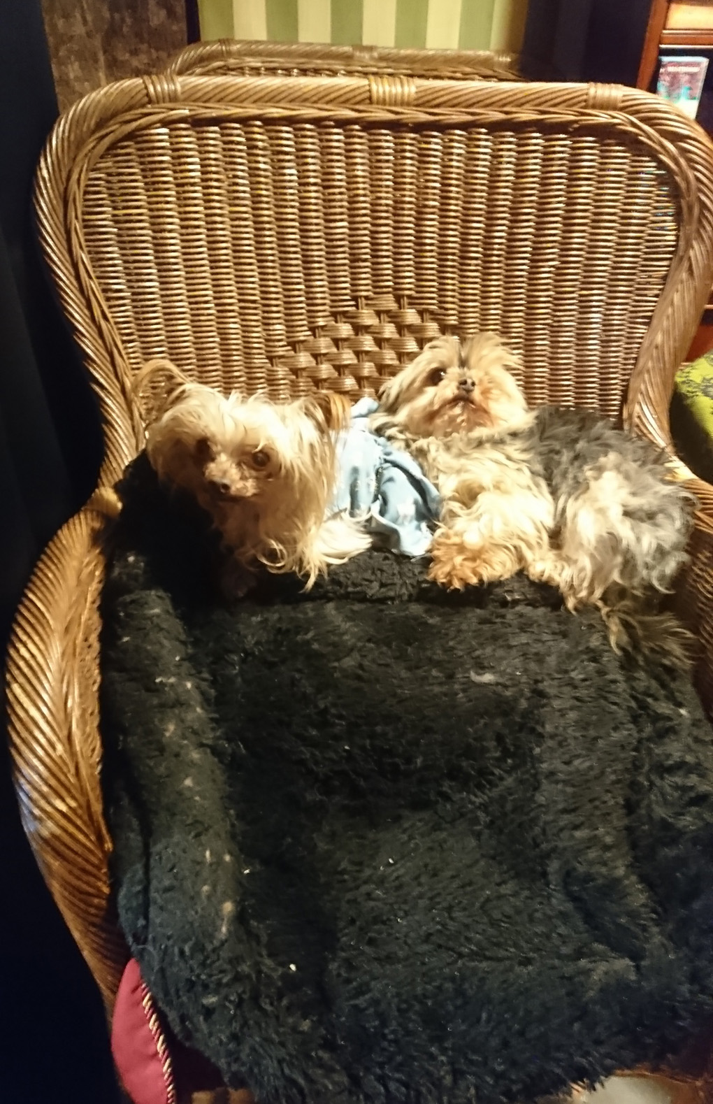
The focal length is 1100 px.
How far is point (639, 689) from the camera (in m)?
0.937
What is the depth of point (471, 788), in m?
0.866
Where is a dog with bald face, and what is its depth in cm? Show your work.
Location: (255, 474)
Edges: (147, 368), (343, 560)
Size in the image = sqrt((343 - 147)^2 + (560 - 368)^2) = 274 px
Real size: about 24.2 cm
Depth = focal length * real size / size in the image = 1100 * 24.2 / 274 = 97.2 cm
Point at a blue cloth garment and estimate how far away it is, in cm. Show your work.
Location: (384, 487)
Edges: (352, 409), (423, 554)
Size in the image = sqrt((423 - 352)^2 + (554 - 409)^2) = 161 px
Real size: about 15.5 cm
Depth = focal length * real size / size in the image = 1100 * 15.5 / 161 = 105.9 cm
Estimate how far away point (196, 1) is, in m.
1.210
